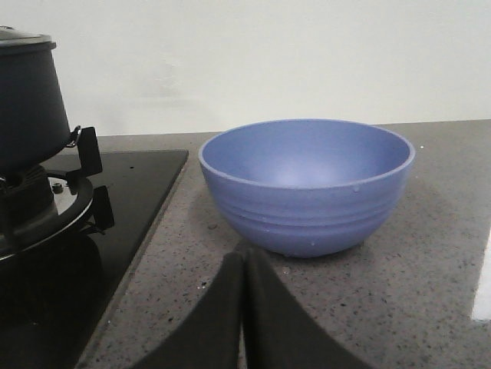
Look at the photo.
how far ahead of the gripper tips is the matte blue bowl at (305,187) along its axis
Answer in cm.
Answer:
8.9 centimeters.
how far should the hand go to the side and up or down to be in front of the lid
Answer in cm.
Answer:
Left by 15.7 centimeters, then up by 6.7 centimeters.
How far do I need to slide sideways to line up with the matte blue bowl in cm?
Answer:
Right by 3.2 centimeters.
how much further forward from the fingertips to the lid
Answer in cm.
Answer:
17.3 centimeters.
